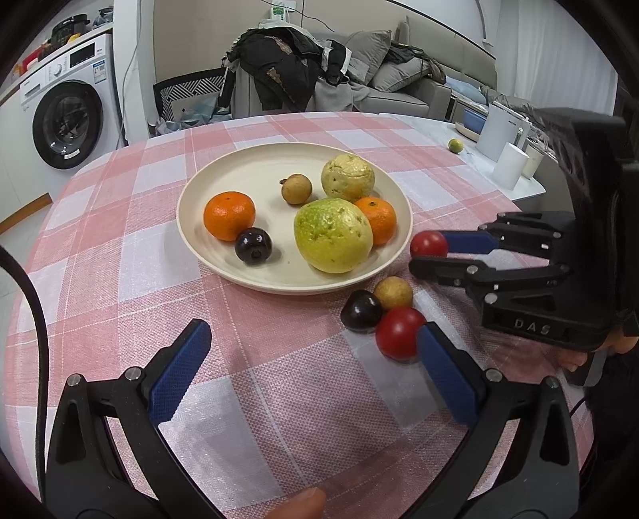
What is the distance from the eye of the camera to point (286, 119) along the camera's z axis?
1.312ft

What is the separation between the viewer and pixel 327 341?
0.141 metres

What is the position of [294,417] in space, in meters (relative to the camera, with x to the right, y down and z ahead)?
(-0.009, 0.088, 0.107)

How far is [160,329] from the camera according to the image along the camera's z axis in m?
0.131

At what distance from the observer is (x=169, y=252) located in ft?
0.571

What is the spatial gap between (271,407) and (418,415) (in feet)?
0.276

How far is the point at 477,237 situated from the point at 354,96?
1.187 metres

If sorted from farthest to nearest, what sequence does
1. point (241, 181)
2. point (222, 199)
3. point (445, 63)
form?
point (445, 63)
point (241, 181)
point (222, 199)

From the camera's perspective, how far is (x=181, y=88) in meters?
1.190

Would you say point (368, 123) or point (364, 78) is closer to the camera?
point (368, 123)

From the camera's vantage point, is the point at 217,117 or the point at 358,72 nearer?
the point at 358,72

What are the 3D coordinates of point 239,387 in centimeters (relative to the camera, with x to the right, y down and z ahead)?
(-4.0, 7.6, 11.6)

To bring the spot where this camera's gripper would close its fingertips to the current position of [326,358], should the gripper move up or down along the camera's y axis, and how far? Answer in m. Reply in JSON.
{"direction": "down", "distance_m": 0.028}

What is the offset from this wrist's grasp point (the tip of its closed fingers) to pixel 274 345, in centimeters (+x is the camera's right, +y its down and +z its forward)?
(-2.2, 2.1, 0.5)

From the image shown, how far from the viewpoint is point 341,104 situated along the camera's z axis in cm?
103.9

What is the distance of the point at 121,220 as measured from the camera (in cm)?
19.3

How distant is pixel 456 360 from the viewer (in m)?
0.072

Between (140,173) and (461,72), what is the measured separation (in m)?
2.980

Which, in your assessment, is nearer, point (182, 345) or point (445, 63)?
point (182, 345)

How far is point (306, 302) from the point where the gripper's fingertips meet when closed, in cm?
2.8

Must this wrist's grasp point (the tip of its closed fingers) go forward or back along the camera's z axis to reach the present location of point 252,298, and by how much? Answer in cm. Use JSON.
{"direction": "forward", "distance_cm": 2.6}

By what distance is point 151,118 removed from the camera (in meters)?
1.001

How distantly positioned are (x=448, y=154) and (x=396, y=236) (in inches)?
12.52

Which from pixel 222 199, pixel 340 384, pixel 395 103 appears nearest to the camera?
pixel 340 384

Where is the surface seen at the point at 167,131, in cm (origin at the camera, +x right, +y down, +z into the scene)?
(-78.0, -63.9, 103.7)

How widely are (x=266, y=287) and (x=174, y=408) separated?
0.079 m

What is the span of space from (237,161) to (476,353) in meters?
0.279
